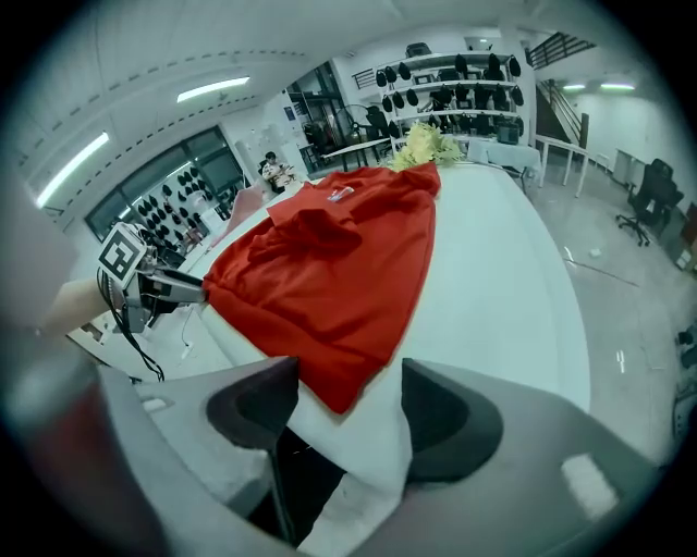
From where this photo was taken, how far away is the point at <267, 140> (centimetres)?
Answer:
The camera is 304.1 centimetres from the point at <267, 140>.
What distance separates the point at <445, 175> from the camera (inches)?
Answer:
11.5 inches, roughly.
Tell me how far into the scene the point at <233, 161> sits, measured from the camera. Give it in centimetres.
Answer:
311.9 centimetres, roughly.
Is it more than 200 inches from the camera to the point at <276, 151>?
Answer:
No.
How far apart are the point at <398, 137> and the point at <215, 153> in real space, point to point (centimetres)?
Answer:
It comes to 407.1 centimetres.
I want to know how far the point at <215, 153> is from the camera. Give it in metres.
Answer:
About 2.700 metres from the camera.
